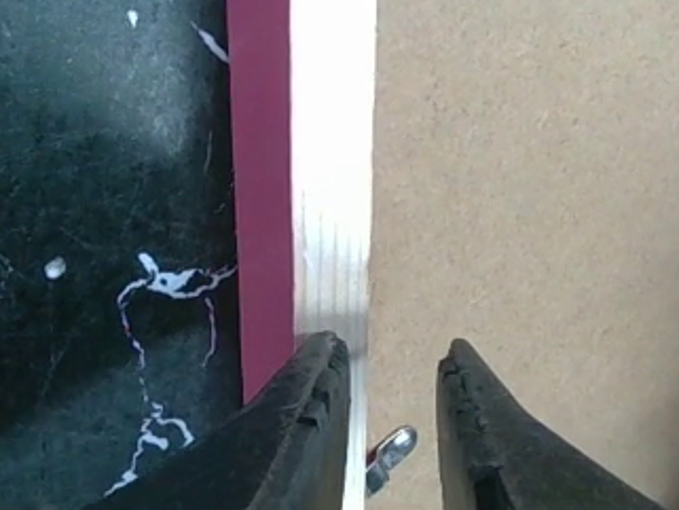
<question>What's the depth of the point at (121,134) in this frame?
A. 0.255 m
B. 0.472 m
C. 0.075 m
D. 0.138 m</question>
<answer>D. 0.138 m</answer>
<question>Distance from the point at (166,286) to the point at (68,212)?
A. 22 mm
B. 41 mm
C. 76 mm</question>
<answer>A. 22 mm</answer>
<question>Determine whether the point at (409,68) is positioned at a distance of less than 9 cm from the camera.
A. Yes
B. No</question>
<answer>B. No</answer>
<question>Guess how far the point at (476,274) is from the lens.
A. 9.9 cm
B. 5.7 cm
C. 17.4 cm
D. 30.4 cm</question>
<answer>C. 17.4 cm</answer>
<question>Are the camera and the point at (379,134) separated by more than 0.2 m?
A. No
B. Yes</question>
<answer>A. No</answer>
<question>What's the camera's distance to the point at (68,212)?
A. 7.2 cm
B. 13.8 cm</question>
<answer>B. 13.8 cm</answer>
